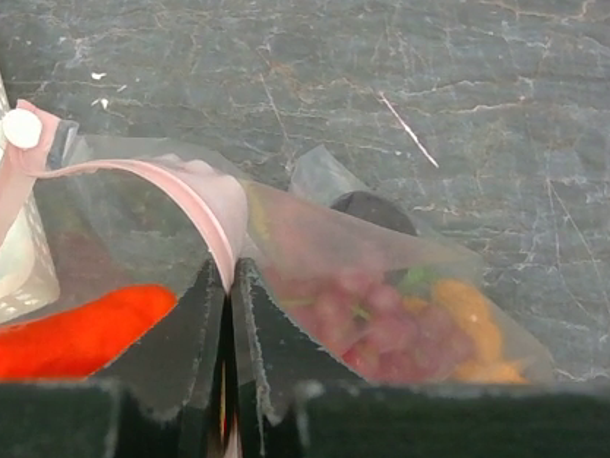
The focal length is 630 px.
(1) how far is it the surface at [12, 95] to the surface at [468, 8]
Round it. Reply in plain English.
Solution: About 35 cm apart.
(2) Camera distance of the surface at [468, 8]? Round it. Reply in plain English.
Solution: 50 cm.
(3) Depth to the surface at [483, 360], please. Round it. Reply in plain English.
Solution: 40 cm.
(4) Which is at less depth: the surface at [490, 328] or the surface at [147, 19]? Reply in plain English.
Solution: That would be the surface at [490, 328].
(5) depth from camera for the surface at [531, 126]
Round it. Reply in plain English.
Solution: Estimated at 46 cm.
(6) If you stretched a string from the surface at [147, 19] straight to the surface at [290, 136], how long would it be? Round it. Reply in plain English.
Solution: Roughly 15 cm in a straight line.
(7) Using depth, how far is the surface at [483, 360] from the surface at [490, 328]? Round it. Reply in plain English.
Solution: About 2 cm.
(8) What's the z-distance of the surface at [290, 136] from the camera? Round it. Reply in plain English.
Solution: Roughly 45 cm from the viewpoint.
